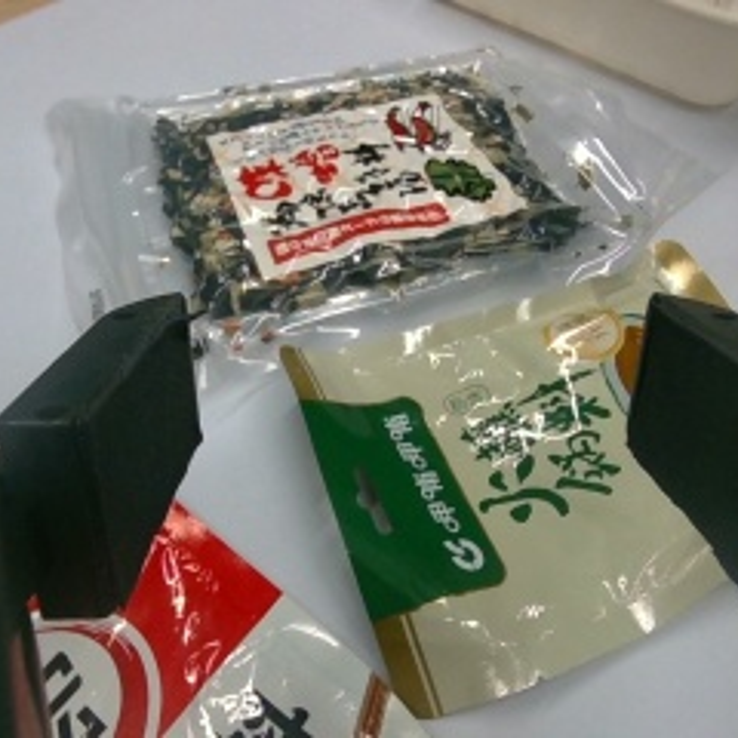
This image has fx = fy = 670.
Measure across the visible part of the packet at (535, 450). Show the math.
Actual span ≈ 13.2 cm
Edge pixels: (496, 309), (592, 655)
Apparent span = √((592 - 496)² + (655 - 309)²) = 359 px
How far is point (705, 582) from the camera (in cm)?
21.0
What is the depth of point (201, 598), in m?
0.201
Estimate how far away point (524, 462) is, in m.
0.231
